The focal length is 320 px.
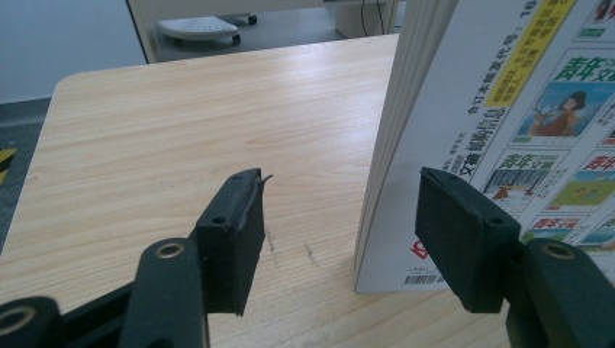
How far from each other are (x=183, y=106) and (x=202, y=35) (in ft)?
5.301

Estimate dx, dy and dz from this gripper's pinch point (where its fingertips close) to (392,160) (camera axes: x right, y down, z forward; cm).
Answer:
(2.4, -1.3, 1.3)

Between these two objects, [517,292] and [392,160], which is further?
[392,160]

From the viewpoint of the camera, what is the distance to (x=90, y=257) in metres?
0.185

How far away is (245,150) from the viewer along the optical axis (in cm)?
26.1

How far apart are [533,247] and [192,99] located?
311 millimetres

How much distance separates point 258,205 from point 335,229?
12.3cm

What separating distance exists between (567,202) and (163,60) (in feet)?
5.821

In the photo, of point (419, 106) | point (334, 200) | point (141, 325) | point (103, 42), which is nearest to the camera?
point (141, 325)

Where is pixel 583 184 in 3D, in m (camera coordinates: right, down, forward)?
(0.124, 0.005, 0.140)

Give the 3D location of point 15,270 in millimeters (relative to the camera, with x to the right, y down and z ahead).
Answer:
(-167, 55, 178)

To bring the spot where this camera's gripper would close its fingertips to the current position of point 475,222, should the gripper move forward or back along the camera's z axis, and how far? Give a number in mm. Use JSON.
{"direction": "back", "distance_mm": 40}

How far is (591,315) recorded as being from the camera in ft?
0.164

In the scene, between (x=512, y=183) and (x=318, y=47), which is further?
(x=318, y=47)

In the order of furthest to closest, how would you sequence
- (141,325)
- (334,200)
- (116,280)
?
1. (334,200)
2. (116,280)
3. (141,325)

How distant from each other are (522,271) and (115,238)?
21.1cm

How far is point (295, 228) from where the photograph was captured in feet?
0.680

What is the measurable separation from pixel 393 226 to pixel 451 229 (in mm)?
65

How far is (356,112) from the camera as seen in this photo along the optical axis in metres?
0.311

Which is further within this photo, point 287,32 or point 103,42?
point 287,32

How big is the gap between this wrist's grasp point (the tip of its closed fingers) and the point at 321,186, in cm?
12.2

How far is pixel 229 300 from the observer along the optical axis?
0.074m

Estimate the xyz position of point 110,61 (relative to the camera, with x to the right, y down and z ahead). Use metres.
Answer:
(-0.794, -0.454, 1.259)

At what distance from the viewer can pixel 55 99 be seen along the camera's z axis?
0.305m

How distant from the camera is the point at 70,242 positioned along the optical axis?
192 mm

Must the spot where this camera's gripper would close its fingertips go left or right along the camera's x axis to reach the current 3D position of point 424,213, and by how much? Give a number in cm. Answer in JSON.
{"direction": "right", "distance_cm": 2.7}

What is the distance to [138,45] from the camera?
4.130 ft
